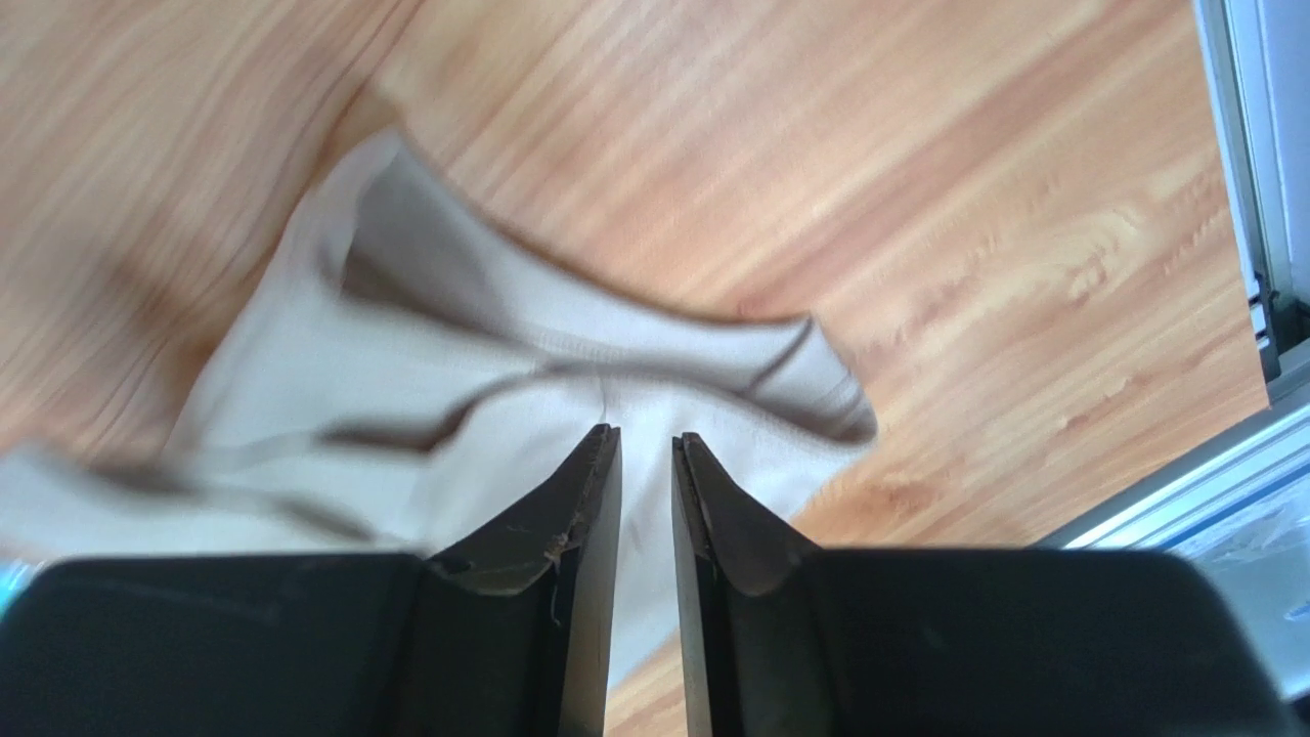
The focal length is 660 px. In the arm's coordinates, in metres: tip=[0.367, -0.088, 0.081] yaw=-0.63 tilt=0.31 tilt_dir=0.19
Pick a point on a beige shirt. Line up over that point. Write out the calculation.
Beige shirt: at (462, 353)
Where the gripper would land: (598, 294)
Offset right in the image ≈ -0.043 m
Offset up in the image ≈ -0.011 m
Image right, in the arm's axes = (cos(yaw), sin(yaw)) = (cos(-0.63), sin(-0.63)) = (0.808, -0.589)
Image up, in the arm's axes = (-sin(yaw), cos(yaw)) = (0.589, 0.808)
Move = offset right × image right + offset up × image up = -0.043 × (0.808, -0.589) + (-0.011) × (0.589, 0.808) = (-0.041, 0.016) m
New position = tip + move = (0.367, -0.088) + (-0.041, 0.016) = (0.326, -0.072) m
Distance to move = √((-0.041)² + 0.016²) = 0.044 m
Already lined up (within 0.02 m)? 0.044 ≥ 0.02, so no
